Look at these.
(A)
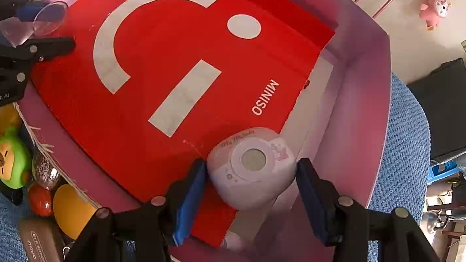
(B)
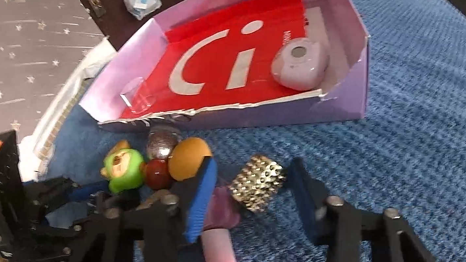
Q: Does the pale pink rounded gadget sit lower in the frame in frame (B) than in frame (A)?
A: no
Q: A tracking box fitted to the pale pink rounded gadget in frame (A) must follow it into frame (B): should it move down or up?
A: up
